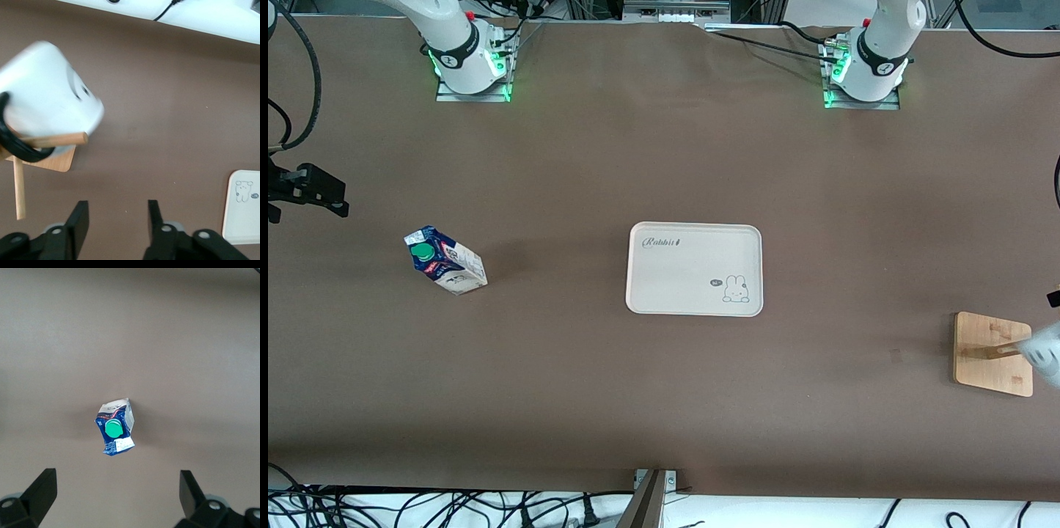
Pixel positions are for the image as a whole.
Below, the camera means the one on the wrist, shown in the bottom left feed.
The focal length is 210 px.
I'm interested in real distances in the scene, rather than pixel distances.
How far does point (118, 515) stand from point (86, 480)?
5.72 inches

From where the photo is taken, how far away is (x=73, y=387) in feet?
1.897

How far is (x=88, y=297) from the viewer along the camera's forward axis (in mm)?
546

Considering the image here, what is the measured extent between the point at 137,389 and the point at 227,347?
0.870 ft

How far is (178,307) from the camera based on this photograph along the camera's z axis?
0.542m

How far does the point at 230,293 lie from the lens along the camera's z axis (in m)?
0.533

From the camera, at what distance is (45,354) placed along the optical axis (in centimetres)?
56.9

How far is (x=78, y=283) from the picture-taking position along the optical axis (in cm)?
54.3

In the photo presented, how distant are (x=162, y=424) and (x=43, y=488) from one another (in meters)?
0.476

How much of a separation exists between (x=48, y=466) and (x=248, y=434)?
1.893 feet

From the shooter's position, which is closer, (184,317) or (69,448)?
(184,317)

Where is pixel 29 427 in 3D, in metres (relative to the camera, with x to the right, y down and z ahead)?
(-0.285, 0.082, 0.597)

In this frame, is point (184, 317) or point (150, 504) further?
point (150, 504)

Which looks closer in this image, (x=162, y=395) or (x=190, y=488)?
(x=190, y=488)

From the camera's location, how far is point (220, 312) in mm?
540

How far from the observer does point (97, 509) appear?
2.044 ft

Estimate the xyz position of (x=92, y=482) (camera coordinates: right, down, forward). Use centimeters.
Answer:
(-11.0, 24.8, 61.2)
